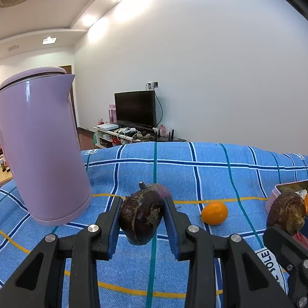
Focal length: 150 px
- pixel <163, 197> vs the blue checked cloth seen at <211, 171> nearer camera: Pixel <163, 197>
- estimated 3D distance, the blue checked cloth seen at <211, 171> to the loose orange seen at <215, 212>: 10.6 centimetres
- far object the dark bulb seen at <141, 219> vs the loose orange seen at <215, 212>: The loose orange
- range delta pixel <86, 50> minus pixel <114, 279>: 245.2 centimetres
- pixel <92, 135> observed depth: 331.9 centimetres
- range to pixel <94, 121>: 310.3 centimetres
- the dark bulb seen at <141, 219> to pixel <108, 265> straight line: 10.3 centimetres
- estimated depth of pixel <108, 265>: 12.5 centimetres
